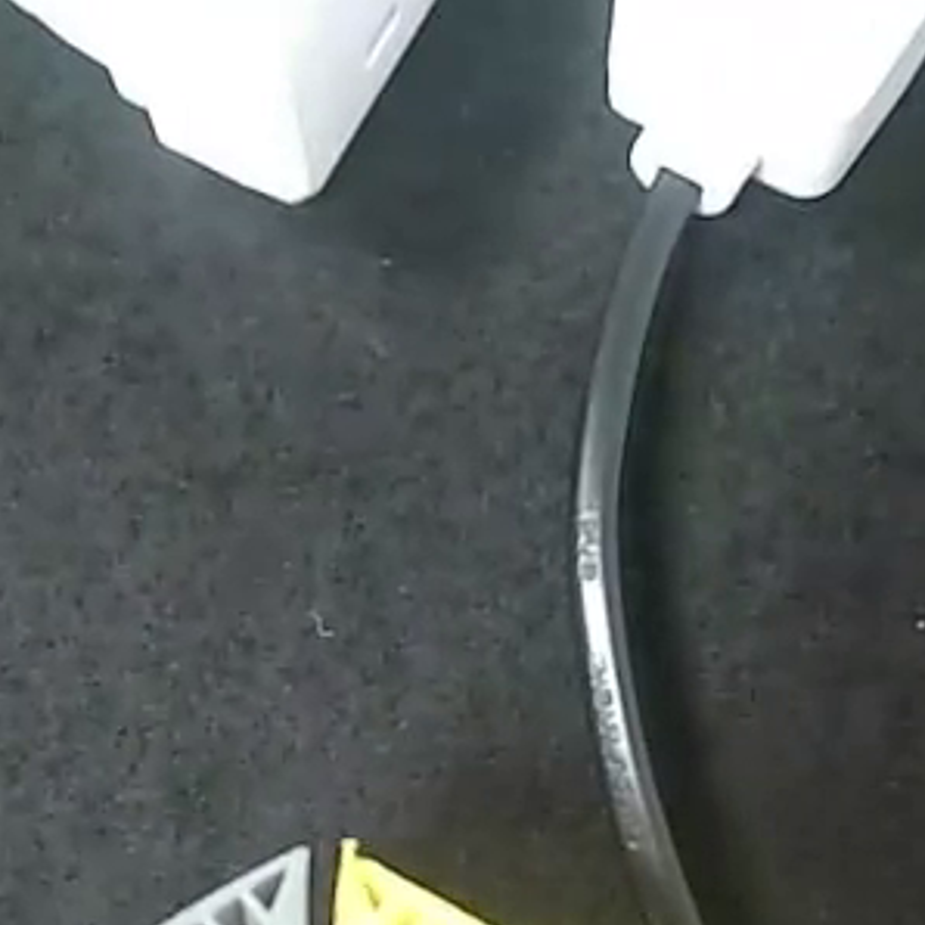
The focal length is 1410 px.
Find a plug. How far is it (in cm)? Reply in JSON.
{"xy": [762, 60], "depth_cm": 13.6}
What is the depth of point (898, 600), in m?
0.14
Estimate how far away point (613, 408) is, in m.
0.15
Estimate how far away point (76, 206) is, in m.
0.16
